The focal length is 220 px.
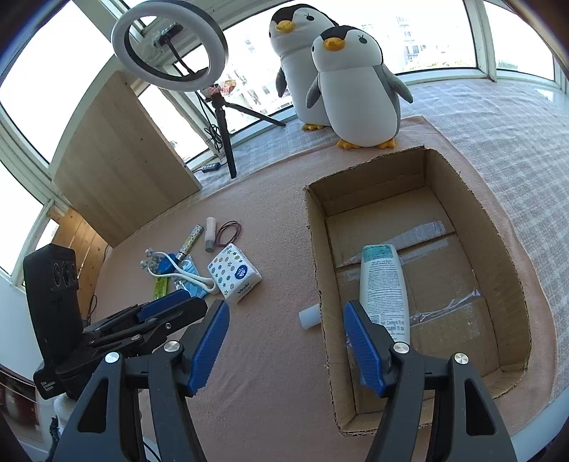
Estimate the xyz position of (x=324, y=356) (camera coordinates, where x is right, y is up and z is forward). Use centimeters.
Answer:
(4.1, -11.6, 20.9)

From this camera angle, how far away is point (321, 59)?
8.76 inches

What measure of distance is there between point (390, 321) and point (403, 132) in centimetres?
33.5

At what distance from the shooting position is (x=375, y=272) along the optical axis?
0.201 meters

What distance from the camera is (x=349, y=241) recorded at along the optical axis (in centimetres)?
25.9

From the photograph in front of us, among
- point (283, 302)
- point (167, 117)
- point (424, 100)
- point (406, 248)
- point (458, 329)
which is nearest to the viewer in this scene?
point (458, 329)

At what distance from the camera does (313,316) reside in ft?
0.741

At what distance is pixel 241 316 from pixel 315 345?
0.111 meters

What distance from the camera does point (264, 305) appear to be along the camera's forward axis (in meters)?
0.273

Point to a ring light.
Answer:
(169, 42)

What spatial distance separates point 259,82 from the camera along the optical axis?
445 mm

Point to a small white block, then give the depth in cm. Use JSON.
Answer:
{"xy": [309, 316], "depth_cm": 22.8}

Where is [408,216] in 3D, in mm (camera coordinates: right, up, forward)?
(149, 37, 236)

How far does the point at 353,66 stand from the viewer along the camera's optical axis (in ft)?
0.693

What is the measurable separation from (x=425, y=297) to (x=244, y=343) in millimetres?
220

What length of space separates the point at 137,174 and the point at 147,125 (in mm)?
150

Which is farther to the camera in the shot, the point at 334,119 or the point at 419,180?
the point at 334,119

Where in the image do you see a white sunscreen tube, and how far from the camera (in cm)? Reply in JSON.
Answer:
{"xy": [384, 288], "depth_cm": 18.5}

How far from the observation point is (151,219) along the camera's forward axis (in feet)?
1.960

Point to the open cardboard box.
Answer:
[504, 256]

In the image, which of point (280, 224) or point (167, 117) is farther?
point (167, 117)
